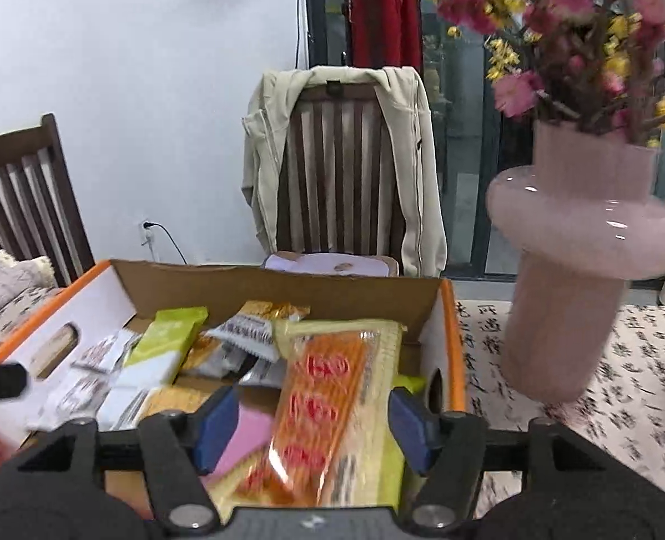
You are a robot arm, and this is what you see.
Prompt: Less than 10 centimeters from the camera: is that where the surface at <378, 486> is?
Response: No

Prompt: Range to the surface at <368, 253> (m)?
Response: 1.155 meters

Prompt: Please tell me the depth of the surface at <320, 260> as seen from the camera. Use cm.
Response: 105.1 centimeters

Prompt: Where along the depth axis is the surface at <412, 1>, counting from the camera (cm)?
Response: 95.6 centimeters

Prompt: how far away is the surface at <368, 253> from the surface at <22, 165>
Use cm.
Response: 95.6 centimeters

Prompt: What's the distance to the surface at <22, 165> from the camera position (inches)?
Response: 30.5 inches

